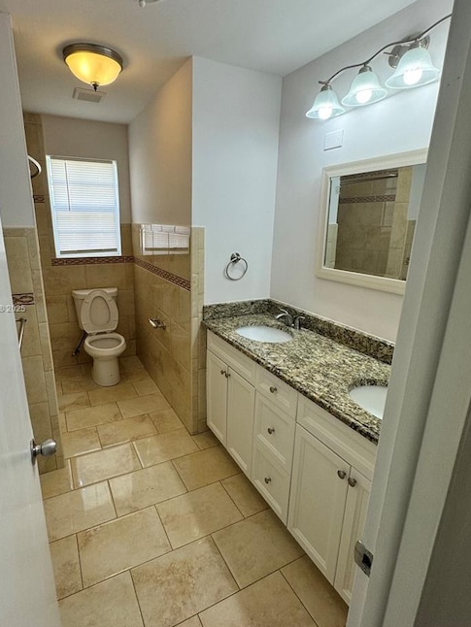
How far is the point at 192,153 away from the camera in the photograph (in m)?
1.90

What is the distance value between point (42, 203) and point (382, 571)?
3.42 meters

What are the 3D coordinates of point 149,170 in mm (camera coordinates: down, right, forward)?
(-1198, -732, 2607)

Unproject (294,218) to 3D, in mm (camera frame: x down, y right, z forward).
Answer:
(-621, 374, 2126)

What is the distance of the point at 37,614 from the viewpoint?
74 centimetres

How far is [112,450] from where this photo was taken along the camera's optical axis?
217 centimetres

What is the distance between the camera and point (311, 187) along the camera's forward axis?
1983mm

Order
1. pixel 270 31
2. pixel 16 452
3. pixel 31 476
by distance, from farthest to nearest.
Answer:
pixel 270 31 → pixel 31 476 → pixel 16 452

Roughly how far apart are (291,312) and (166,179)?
1.32 metres

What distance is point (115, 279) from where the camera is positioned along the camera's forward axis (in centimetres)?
336

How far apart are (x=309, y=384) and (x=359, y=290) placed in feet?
2.27

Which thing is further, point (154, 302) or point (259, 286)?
point (154, 302)

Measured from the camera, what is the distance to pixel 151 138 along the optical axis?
97.3 inches

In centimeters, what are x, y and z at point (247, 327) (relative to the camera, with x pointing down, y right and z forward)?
(9, 7, 217)

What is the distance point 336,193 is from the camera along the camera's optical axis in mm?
1842

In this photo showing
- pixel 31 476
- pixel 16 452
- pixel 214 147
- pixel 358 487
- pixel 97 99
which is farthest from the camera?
pixel 97 99

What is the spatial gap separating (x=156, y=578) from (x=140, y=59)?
107 inches

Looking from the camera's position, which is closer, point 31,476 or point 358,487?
point 31,476

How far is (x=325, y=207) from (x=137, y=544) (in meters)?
2.05

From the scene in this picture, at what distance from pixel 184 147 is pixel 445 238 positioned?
1.91 m

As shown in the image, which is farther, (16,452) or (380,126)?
(380,126)

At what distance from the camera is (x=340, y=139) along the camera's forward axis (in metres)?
1.78

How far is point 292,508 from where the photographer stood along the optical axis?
155 centimetres
